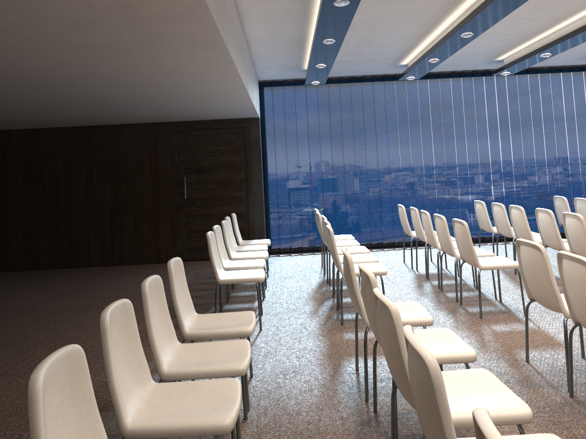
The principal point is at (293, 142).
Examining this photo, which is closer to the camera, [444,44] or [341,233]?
[444,44]

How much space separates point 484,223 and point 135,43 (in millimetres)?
5616

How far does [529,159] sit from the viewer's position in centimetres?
913

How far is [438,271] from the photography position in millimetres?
5851

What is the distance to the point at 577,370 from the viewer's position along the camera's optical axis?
3388 mm

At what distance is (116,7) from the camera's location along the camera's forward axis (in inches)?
117

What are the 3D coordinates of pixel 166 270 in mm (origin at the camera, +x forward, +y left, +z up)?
(8009, 2015, -2046)

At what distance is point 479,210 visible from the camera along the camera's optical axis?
7.32 metres

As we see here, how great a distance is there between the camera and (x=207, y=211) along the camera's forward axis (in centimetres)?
878

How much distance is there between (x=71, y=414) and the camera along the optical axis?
1620mm

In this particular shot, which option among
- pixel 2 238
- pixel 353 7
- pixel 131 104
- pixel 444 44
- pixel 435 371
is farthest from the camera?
pixel 2 238

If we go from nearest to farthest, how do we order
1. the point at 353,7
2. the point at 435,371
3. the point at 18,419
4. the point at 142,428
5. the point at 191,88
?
the point at 435,371, the point at 142,428, the point at 18,419, the point at 353,7, the point at 191,88

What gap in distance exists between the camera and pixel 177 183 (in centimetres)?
878

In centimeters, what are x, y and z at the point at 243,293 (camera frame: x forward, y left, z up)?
(612, 60, -185)

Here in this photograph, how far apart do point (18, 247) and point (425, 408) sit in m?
8.90

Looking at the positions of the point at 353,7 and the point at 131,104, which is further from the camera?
the point at 131,104

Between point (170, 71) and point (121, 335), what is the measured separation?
302 cm

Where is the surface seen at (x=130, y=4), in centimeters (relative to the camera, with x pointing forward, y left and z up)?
(293, 95, 81)

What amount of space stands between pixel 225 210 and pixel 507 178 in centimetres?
510

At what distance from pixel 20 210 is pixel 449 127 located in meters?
7.73

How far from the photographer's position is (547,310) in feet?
15.7

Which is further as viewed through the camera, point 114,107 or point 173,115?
point 173,115

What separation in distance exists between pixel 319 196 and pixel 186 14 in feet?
20.5
